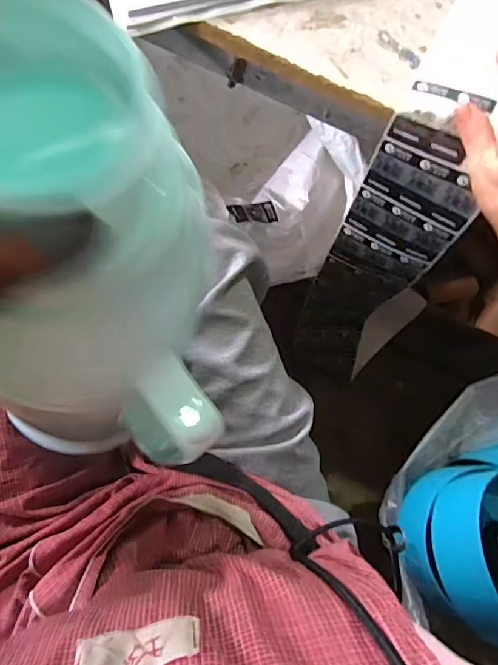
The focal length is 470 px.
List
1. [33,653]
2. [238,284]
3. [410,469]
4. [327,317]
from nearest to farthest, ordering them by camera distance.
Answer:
1. [33,653]
2. [238,284]
3. [410,469]
4. [327,317]

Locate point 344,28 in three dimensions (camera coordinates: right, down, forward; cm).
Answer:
(7.3, -25.9, 44.2)

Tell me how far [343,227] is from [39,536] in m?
0.44

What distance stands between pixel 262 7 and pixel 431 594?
576 millimetres

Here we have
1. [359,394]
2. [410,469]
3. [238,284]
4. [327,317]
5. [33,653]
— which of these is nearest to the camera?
[33,653]

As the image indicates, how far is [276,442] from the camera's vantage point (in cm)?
45.4

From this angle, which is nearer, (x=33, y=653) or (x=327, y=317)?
(x=33, y=653)

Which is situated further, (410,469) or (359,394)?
(359,394)

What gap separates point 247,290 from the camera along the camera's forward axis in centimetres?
48.2

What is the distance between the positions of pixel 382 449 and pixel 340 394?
0.14 metres

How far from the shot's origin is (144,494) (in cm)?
40.5

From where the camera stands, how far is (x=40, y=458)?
1.392ft

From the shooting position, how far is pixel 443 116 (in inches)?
17.09

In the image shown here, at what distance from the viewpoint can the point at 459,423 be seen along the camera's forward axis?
23.96 inches

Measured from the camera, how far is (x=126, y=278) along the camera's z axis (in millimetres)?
152

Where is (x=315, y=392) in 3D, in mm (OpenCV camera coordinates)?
(117, 124, 986)

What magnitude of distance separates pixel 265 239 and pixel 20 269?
48.9 cm

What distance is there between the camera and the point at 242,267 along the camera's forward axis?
453mm

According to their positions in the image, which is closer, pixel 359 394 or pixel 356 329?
pixel 356 329

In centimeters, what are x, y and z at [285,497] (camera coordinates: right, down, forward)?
(2.7, 15.4, 44.4)

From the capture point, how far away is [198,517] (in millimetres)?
394

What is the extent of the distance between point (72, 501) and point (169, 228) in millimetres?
347

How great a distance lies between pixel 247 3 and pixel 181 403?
37.4cm
